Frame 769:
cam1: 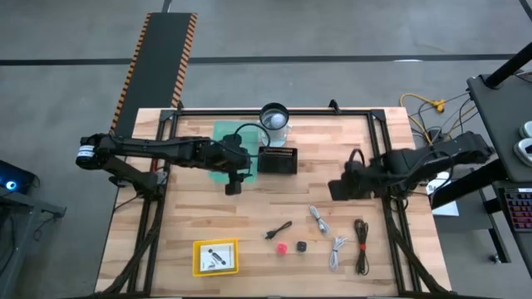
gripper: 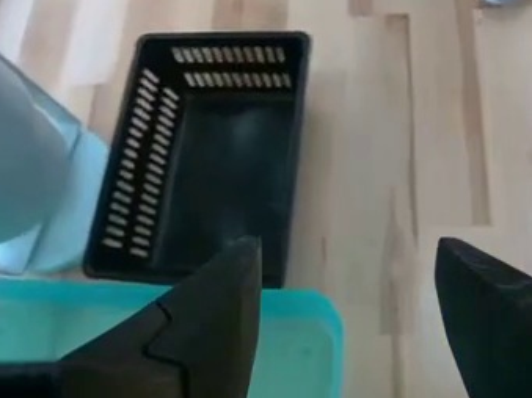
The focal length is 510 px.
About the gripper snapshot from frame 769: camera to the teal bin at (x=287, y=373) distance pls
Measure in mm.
Maybe 296 mm.
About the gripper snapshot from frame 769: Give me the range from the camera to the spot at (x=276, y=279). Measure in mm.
293 mm.
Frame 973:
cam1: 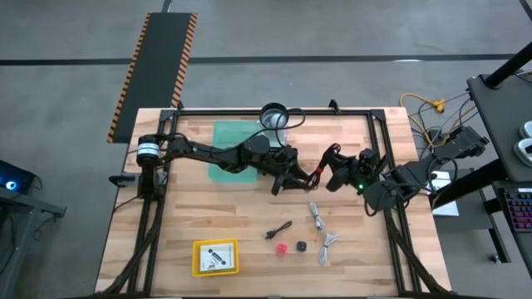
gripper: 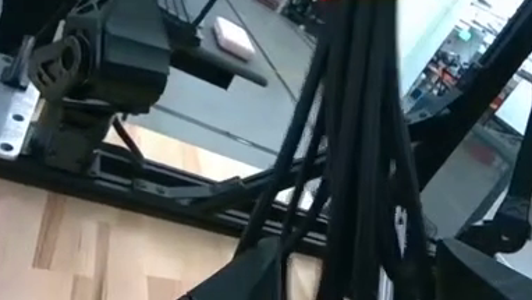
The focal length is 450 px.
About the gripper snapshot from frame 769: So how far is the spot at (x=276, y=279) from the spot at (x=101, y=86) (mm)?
208 mm
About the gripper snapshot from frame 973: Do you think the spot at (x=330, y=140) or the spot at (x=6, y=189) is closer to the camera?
The spot at (x=330, y=140), by the look of it.
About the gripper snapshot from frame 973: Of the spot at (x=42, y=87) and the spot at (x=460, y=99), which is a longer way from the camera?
The spot at (x=460, y=99) is farther.
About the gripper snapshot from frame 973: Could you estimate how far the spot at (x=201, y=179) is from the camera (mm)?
Approximately 548 mm.
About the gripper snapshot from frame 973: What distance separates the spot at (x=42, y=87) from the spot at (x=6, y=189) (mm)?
About 91 mm.
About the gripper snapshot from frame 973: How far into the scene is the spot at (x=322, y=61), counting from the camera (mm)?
That's 96 mm.
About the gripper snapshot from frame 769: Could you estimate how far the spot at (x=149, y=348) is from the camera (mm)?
Approximately 63 mm.
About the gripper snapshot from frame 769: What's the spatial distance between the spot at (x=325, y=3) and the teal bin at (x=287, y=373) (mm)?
258 mm or so.
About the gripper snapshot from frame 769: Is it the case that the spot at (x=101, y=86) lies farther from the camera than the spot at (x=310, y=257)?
yes
